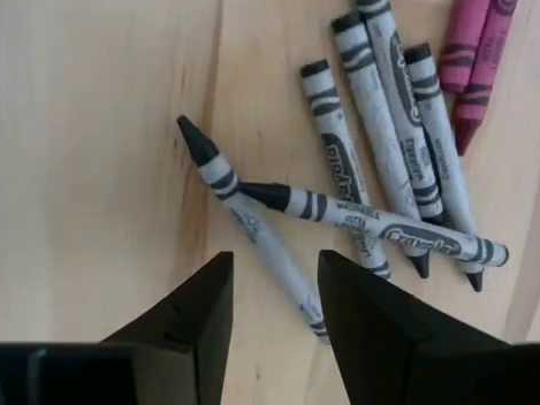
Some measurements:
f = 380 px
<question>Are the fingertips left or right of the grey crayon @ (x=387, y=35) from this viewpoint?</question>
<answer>Left</answer>
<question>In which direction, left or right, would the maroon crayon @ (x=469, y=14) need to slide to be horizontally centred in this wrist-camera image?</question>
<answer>Left</answer>
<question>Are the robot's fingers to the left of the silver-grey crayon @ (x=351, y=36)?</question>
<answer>Yes</answer>
